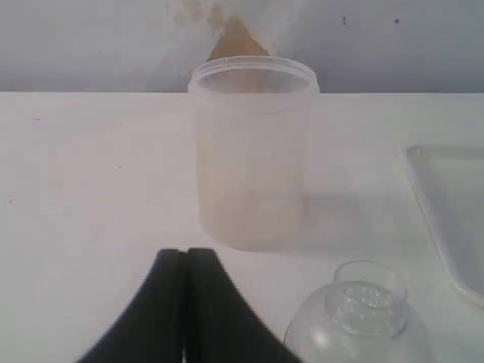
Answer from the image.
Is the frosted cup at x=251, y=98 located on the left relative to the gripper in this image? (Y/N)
N
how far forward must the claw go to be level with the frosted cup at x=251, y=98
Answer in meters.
Roughly 0.236 m
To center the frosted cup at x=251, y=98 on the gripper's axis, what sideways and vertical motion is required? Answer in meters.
Right by 0.049 m; down by 0.022 m
